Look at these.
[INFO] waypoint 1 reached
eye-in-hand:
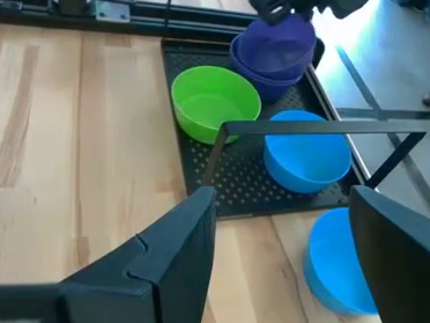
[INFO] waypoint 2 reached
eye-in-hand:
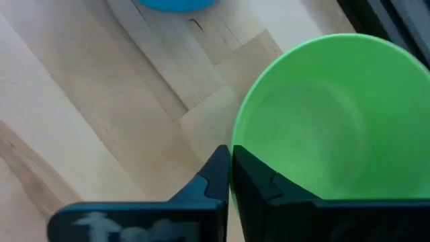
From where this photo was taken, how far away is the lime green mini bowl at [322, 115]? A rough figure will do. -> The lime green mini bowl at [322, 115] is at a depth of 152 mm.
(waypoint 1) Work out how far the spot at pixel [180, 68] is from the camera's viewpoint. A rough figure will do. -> Seen from the camera, the spot at pixel [180, 68] lies at a depth of 583 mm.
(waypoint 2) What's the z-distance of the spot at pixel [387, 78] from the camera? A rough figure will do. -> Measured from the camera, the spot at pixel [387, 78] is 121 mm away.
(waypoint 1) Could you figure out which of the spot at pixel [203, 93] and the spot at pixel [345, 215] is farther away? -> Of the spot at pixel [203, 93] and the spot at pixel [345, 215], the more distant from the viewpoint is the spot at pixel [203, 93].
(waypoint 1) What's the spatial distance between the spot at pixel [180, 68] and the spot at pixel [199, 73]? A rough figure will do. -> The spot at pixel [180, 68] and the spot at pixel [199, 73] sit about 73 mm from each other.
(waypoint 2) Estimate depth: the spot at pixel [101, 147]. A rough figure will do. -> Looking through the camera, the spot at pixel [101, 147] is about 139 mm away.
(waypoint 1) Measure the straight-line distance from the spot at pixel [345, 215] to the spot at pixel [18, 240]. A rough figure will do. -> The straight-line distance between the spot at pixel [345, 215] and the spot at pixel [18, 240] is 342 mm.
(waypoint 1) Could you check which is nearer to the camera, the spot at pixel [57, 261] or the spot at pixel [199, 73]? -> From the camera's viewpoint, the closer of the spot at pixel [57, 261] and the spot at pixel [199, 73] is the spot at pixel [57, 261].
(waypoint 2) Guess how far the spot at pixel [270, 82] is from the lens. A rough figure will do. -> The distance from the camera to the spot at pixel [270, 82] comes out to 134 mm.
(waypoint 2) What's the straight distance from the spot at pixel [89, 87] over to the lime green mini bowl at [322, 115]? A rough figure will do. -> Measured point to point, the spot at pixel [89, 87] and the lime green mini bowl at [322, 115] are 158 mm apart.
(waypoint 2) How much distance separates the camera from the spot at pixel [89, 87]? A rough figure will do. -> Along the camera's viewing axis, the spot at pixel [89, 87] is 138 mm out.
